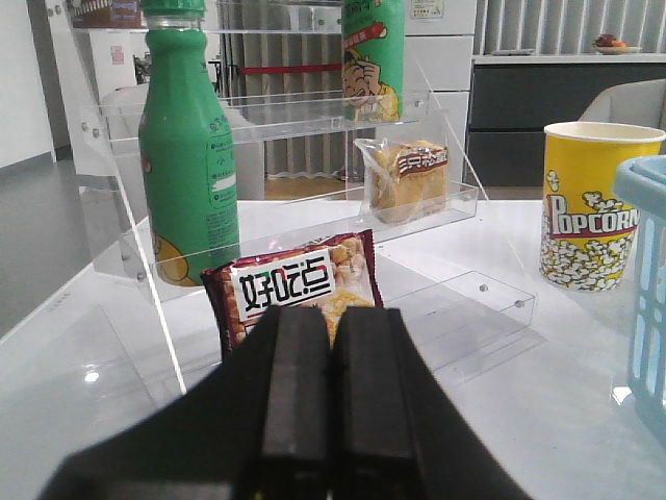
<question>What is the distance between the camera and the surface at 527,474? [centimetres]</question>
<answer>34.2 centimetres</answer>
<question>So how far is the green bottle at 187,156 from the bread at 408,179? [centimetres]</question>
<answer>21.4 centimetres</answer>
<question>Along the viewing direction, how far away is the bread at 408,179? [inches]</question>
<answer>19.0 inches</answer>
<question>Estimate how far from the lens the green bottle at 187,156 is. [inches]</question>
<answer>13.9 inches</answer>
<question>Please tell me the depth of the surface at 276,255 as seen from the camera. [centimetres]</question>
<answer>37.1 centimetres</answer>
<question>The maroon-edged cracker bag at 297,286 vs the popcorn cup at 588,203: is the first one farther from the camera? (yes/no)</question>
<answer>No</answer>
